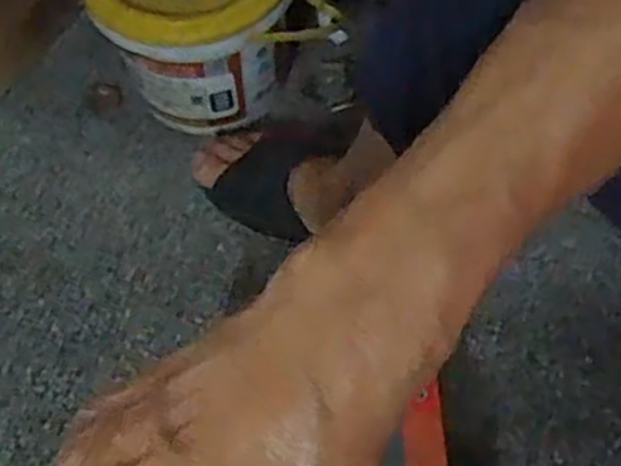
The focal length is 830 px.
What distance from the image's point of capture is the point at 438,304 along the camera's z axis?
0.216 m

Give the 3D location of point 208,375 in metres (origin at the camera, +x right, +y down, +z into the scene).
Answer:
(-0.027, 0.038, 0.221)

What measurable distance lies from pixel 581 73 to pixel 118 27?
465 mm

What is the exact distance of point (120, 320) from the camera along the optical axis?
0.687m

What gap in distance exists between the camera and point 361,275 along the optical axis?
217 mm

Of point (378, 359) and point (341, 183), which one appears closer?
point (378, 359)

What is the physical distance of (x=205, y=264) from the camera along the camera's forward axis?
0.708 m

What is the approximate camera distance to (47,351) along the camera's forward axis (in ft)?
2.203

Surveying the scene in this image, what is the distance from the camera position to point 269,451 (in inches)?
8.27

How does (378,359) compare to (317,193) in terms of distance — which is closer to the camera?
(378,359)

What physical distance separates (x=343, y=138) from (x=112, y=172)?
0.214 meters

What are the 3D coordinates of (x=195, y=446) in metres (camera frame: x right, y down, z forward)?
(-0.029, 0.054, 0.210)

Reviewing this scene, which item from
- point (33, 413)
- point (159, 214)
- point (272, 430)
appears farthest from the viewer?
point (159, 214)

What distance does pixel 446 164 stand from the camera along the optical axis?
22.4 cm

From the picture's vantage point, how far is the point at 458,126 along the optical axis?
0.229 m

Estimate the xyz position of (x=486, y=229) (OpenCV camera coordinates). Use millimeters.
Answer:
(46, -1, 217)

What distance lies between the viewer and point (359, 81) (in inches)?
31.10

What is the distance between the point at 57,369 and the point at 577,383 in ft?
1.355

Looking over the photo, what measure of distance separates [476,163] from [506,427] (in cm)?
47.0

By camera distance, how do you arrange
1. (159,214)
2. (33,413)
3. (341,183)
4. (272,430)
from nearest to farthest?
(272,430) → (341,183) → (33,413) → (159,214)

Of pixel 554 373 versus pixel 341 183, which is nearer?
pixel 341 183

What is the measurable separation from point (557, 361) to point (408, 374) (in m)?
0.482
